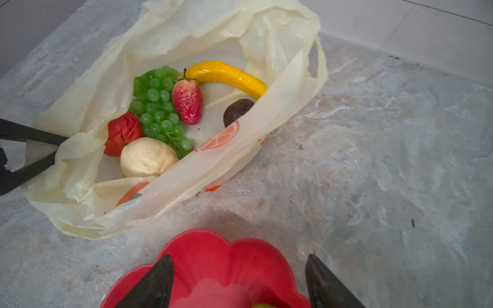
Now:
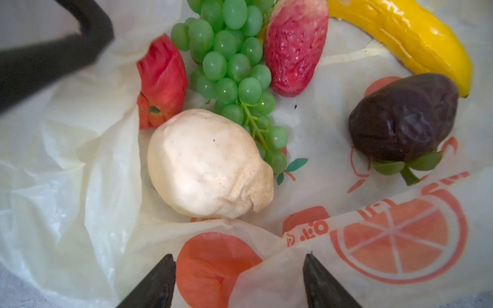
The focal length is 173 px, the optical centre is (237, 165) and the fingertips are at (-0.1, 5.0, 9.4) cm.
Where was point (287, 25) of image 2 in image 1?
[178, 94]
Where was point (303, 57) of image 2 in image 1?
[190, 106]
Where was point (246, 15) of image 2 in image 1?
[158, 95]
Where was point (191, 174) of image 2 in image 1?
[141, 163]
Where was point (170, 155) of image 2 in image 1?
[131, 156]
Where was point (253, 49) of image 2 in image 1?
[167, 107]
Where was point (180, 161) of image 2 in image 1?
[136, 158]
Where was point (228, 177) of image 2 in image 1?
[158, 163]
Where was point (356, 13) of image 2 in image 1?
[220, 78]
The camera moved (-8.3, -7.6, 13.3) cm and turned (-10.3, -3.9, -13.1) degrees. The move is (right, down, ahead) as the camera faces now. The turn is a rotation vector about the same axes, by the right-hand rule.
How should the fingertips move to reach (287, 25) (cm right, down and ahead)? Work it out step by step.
Same point in image 1: (178, 94)
Lens distortion: small
Without the rotation = (178, 94) rotated by (10.3, 3.9, 13.1) degrees = (208, 45)
Disparity in x = 208 - 287 = -79 px
Pixels from centre = 208 - 237 = -29 px
Depth = (focal length × move right - pixels from centre × move ahead) / disparity = (173 × (-8.3) - (-29) × 13.3) / (-79) = (-1435.9 - (-385.7)) / (-79) = -1050.2 / (-79) = 13.3 cm
Right of the camera ≈ 3.9 cm
Down from the camera ≈ -10.1 cm
From the fingertips = (right, down, depth) - fingertips = (3.9, -10.1, 13.3) - (-0.1, 5.0, 9.4) = (4.0, -15.1, 3.9) cm
Between the fingers? no
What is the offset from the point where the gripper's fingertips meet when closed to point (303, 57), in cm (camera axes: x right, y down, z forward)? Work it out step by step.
Same point in image 1: (190, 106)
Lens distortion: small
Without the rotation = (190, 106) rotated by (10.3, 3.9, 13.1) degrees = (218, 61)
Disparity in x = 218 - 303 = -85 px
Pixels from centre = 218 - 237 = -19 px
Depth = (focal length × move right - pixels from centre × move ahead) / disparity = (173 × (-8.3) - (-19) × 13.3) / (-85) = (-1435.9 - (-252.7)) / (-85) = -1183.2 / (-85) = 13.9 cm
Right of the camera ≈ 5.4 cm
Down from the camera ≈ -8.1 cm
From the fingertips = (right, down, depth) - fingertips = (5.4, -8.1, 13.9) - (-0.1, 5.0, 9.4) = (5.5, -13.1, 4.5) cm
Between the fingers? no
